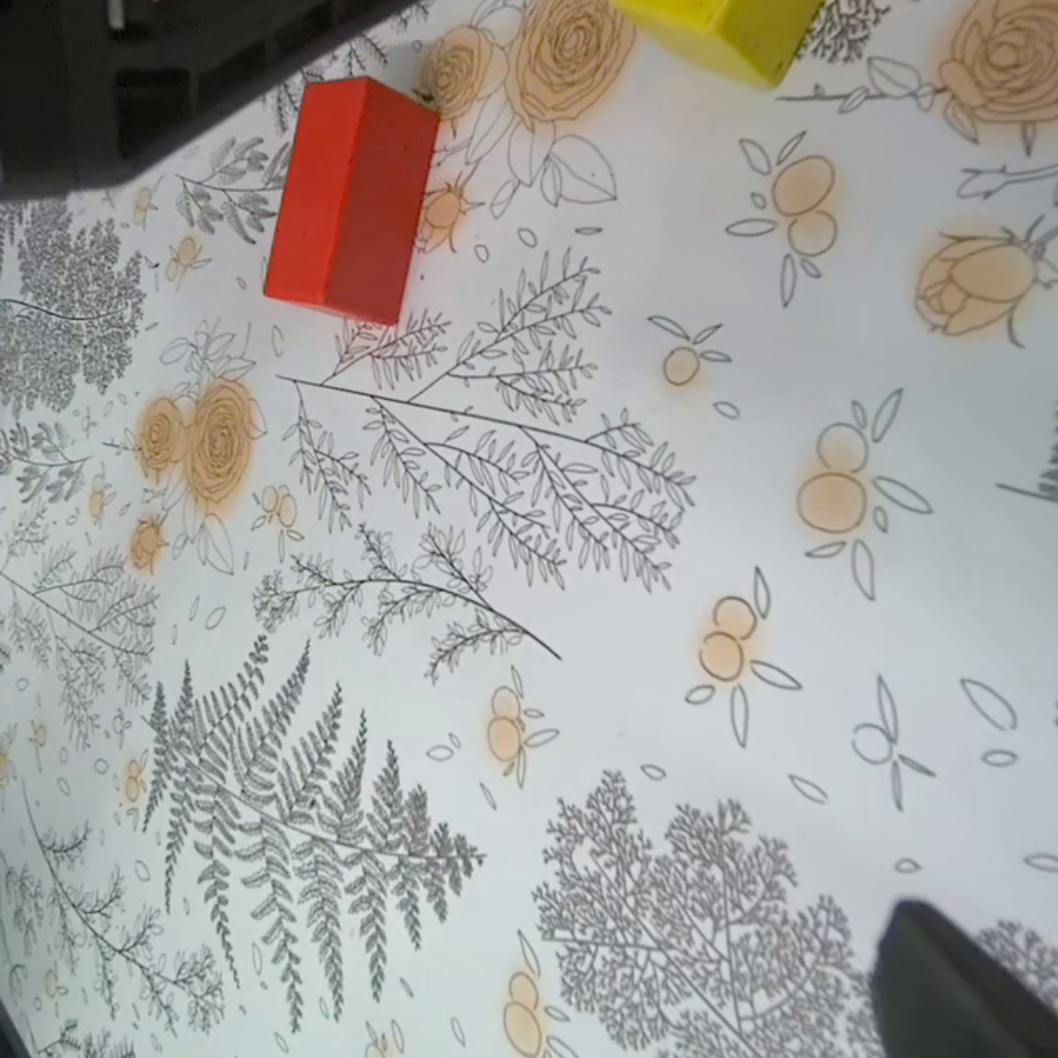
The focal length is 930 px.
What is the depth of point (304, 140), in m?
0.266
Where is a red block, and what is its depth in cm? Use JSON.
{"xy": [337, 251], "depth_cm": 25.3}
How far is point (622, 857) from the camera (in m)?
0.202
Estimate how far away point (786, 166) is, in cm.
19.5
